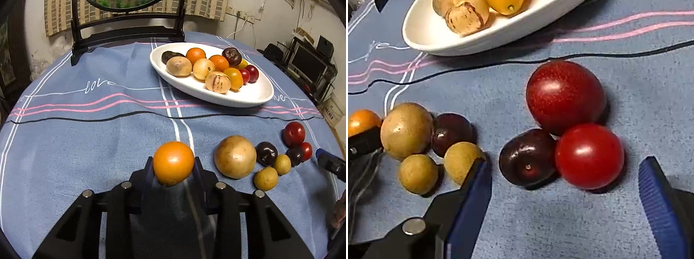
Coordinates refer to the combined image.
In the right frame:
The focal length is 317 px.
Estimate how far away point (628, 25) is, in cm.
21.6
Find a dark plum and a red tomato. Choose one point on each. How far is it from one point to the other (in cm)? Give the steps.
Dark plum: at (527, 158), depth ≈ 15.3 cm
Red tomato: at (589, 156), depth ≈ 13.5 cm
Gap in the image plane ≈ 3.0 cm
Depth gap = 15.3 − 13.5 = 1.8 cm
Total distance = √(gap in the image plane² + depth gap²) = √(3.0² + 1.8²) = 3.5 cm
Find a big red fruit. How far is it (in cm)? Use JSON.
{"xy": [565, 96], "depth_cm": 15.2}
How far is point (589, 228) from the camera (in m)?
0.135
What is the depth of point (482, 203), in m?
0.102
